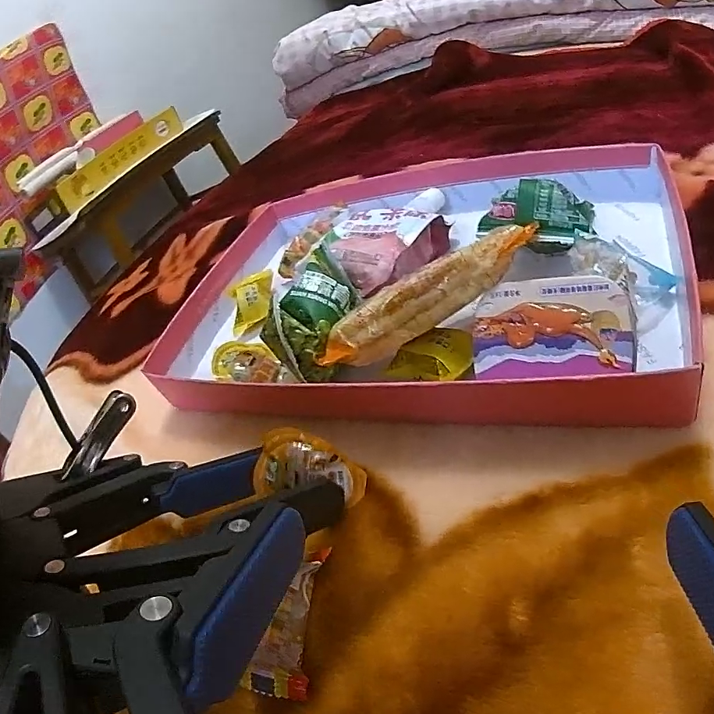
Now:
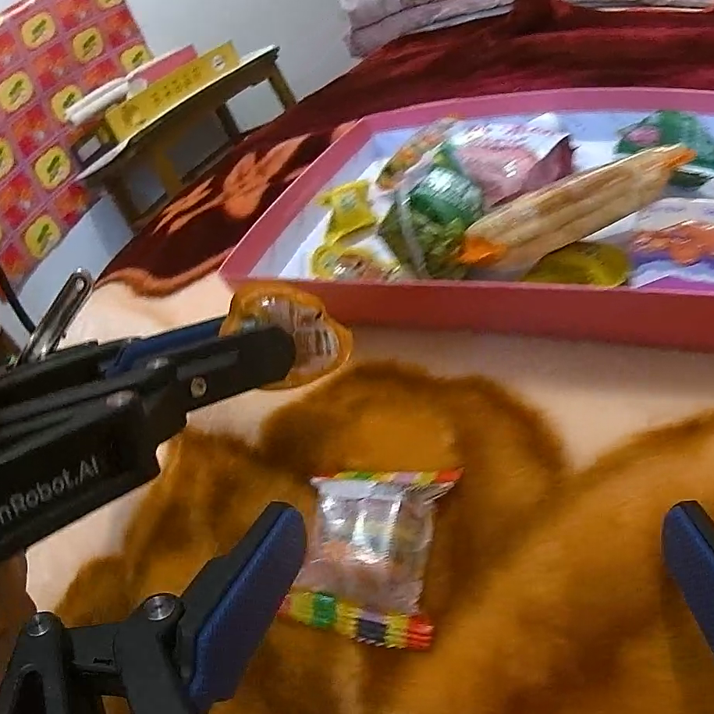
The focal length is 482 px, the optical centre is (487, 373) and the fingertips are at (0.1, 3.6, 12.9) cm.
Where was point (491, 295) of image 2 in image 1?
[346, 393]
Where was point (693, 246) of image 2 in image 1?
[527, 328]
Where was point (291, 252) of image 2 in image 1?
[205, 347]
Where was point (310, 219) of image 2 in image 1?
[223, 312]
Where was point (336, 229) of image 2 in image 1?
[241, 322]
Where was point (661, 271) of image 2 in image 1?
[500, 355]
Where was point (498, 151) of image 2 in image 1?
[375, 239]
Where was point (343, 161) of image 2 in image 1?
[251, 250]
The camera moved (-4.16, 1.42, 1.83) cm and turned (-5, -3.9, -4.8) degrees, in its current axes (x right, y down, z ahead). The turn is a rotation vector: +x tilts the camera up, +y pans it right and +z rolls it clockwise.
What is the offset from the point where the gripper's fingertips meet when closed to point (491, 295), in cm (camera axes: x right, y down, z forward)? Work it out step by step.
In image 1: (346, 393)
Lens distortion: small
Corrected for the turn = (346, 393) rotated by (5, 3.9, 4.8) degrees = (381, 341)
Disparity in x = 381 - 491 = -110 px
Pixels from centre = 381 - 487 = -106 px
Depth = (focal length * move right - pixels from centre * move ahead) / disparity = (482 * (-4.16) - (-106) * 1.83) / (-110) = (-2005.12 - (-193.98)) / (-110) = -1811.14 / (-110) = 16.5 cm
Right of the camera = (x - centre x) * depth / focal length = (491 - 487) * 16.5 / 482 = 0.1 cm
Down from the camera = (y - centre y) * depth / focal length = (295 - 373) * 16.5 / 482 = -2.7 cm
Offset = (right, down, depth) - fingertips = (0.1, -2.7, 16.5) - (0.1, 3.6, 12.9) = (0.0, -6.3, 3.6) cm
Between the fingers? no
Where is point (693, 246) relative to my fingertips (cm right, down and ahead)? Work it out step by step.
In image 1: (527, 328)
Lens distortion: too large to triangulate
Depth by eye ~ 15.0 cm
Right of the camera ~ 7.0 cm
Down from the camera ~ -4.3 cm
Offset = (right, down, depth) - fingertips = (7.0, -4.3, 15.0) - (0.1, 3.6, 12.9) = (6.9, -7.9, 2.1) cm
Between the fingers? no
